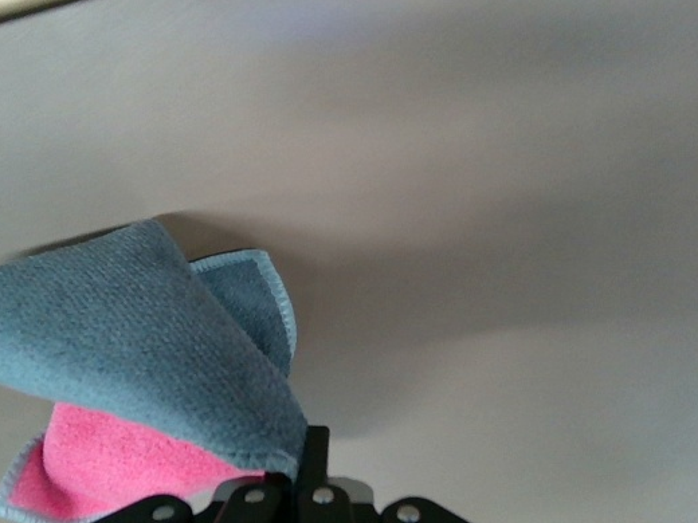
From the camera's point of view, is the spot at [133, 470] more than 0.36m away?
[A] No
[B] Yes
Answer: [A]
